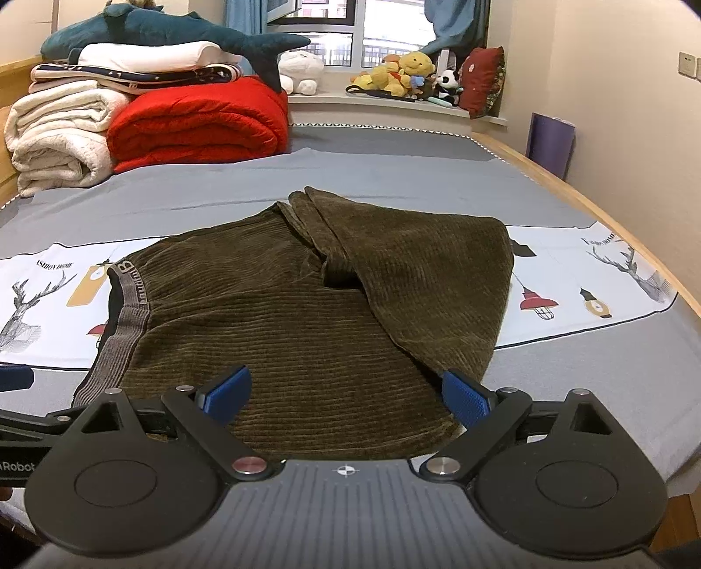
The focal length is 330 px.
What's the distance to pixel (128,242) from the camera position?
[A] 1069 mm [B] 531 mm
B
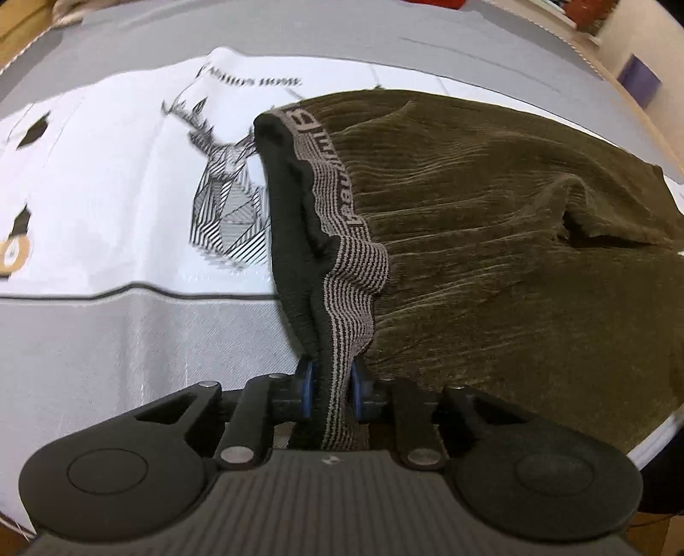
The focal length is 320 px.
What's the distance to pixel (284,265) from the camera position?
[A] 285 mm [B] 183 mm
B
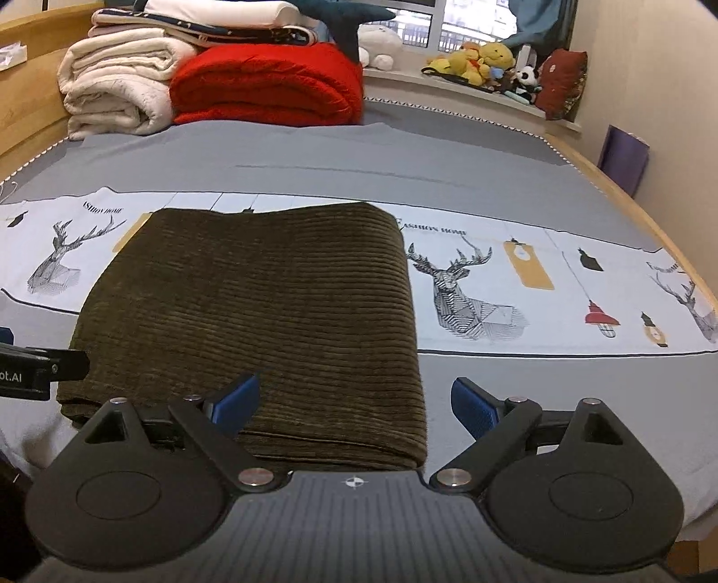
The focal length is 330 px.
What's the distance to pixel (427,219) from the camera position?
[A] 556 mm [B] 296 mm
A
